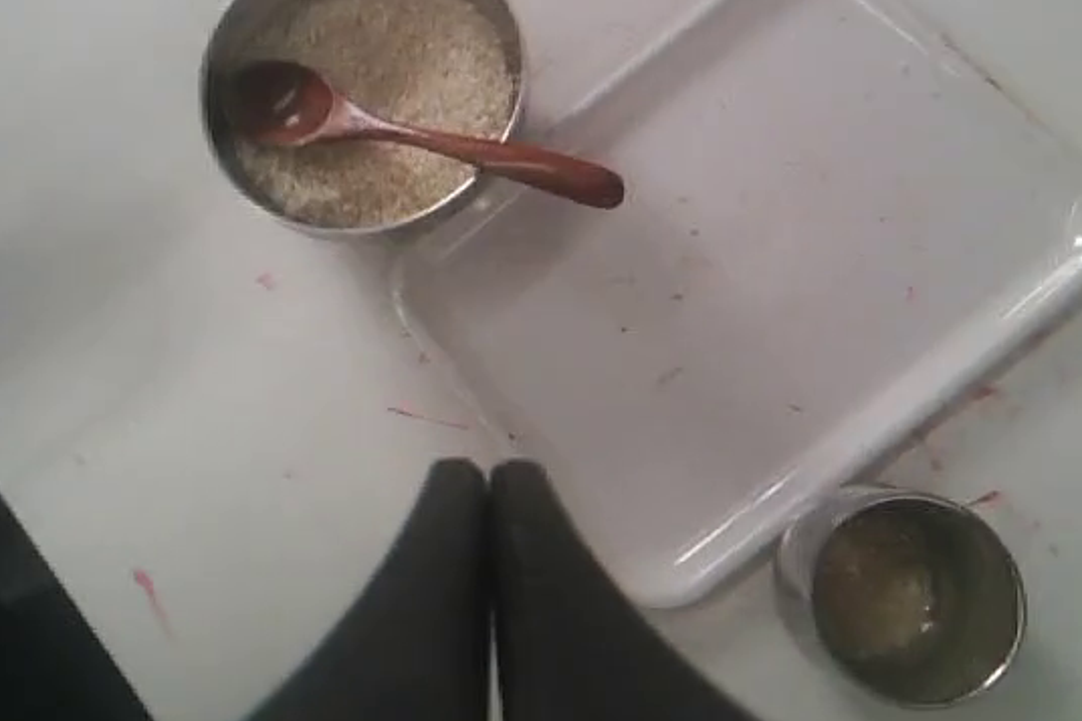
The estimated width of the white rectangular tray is 26.4 centimeters.
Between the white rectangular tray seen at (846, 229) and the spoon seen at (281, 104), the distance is 24.9 centimeters.
